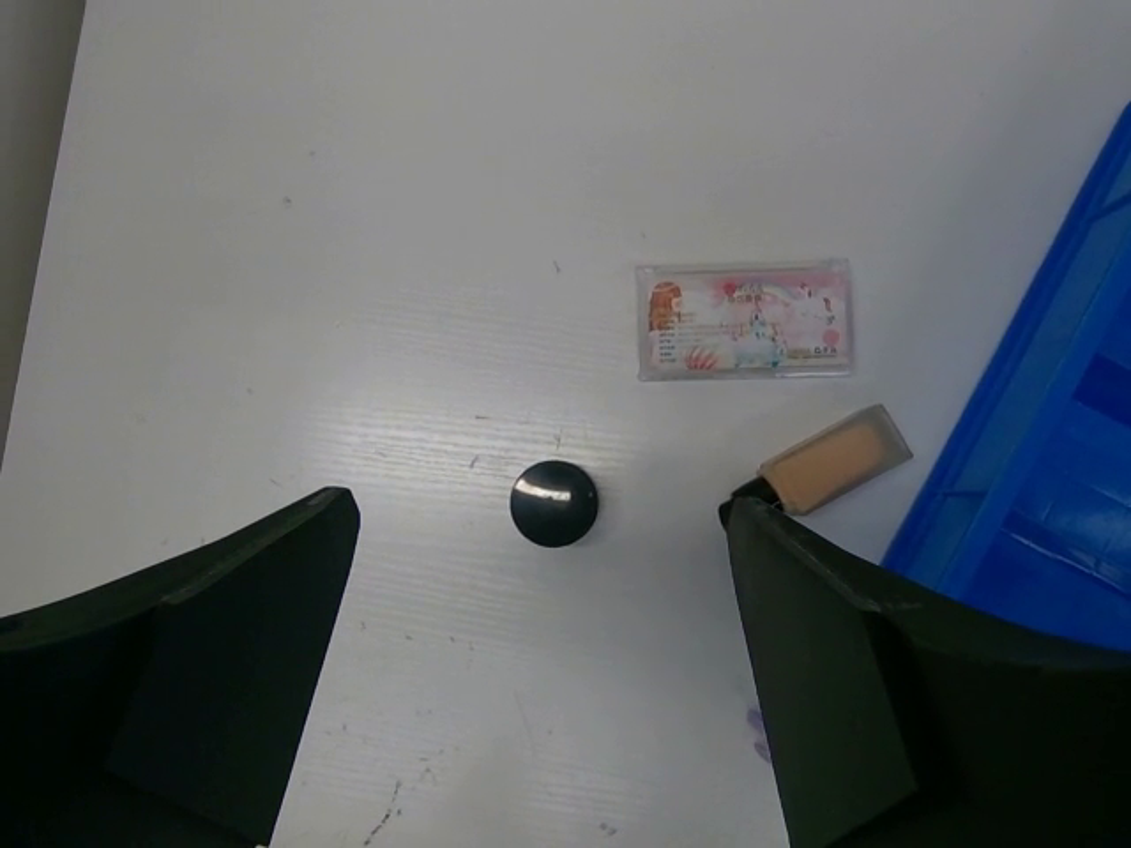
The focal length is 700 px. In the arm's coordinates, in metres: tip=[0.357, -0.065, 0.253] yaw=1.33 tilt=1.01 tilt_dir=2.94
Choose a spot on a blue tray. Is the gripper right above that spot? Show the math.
Blue tray: at (986, 495)
Going straight down, the gripper lands at: (577, 514)
Offset right in the image: about 0.177 m
Offset up in the image: about 0.009 m
Image right, in the arm's axes = (cos(yaw), sin(yaw)) = (cos(1.33), sin(1.33)) = (0.238, 0.971)
Image up, in the arm's axes = (-sin(yaw), cos(yaw)) = (-0.971, 0.238)
Move = offset right * image right + offset up * image up = 0.177 * (0.238, 0.971) + 0.009 * (-0.971, 0.238) = (0.033, 0.174) m
Target = tip + move = (0.357, -0.065) + (0.033, 0.174) = (0.390, 0.109) m
Length of the move = sqrt(0.033^2 + 0.174^2) = 0.177 m
Lined up (within 0.02 m)? 0.177 >= 0.02, so no
